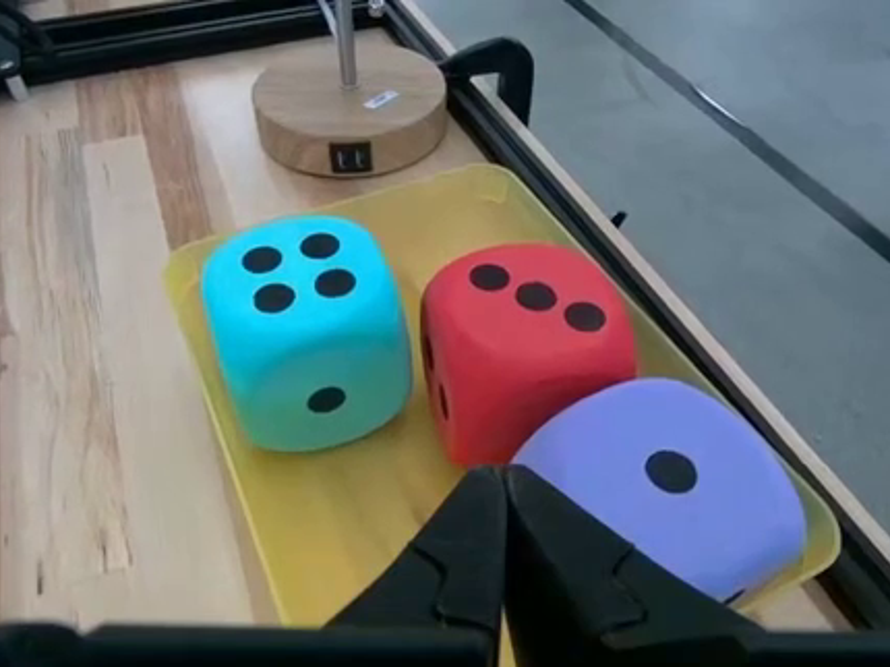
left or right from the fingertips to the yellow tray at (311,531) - Left
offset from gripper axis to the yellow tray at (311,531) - 2.6 in to the left / 4.5 in down
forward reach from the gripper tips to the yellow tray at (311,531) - 6.3 in
